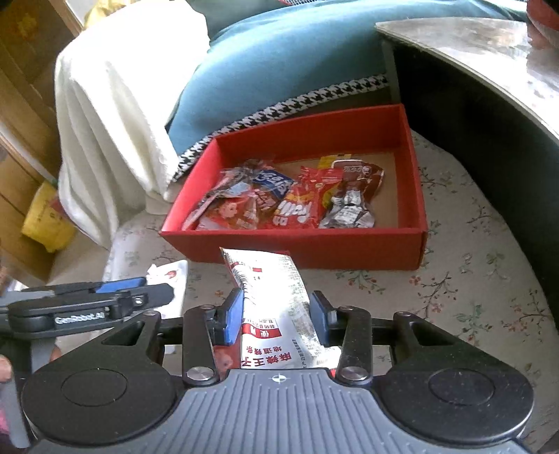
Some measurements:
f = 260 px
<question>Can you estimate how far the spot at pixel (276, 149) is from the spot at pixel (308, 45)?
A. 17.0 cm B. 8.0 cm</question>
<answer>A.</answer>
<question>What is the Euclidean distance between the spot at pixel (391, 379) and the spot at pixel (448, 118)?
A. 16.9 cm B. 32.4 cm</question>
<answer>B.</answer>
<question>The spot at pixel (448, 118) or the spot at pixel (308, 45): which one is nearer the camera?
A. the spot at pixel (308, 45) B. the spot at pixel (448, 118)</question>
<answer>B.</answer>
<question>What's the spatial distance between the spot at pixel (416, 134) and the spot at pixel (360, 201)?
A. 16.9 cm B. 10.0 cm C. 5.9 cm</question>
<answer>A.</answer>
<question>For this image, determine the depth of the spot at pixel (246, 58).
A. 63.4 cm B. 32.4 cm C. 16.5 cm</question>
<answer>B.</answer>
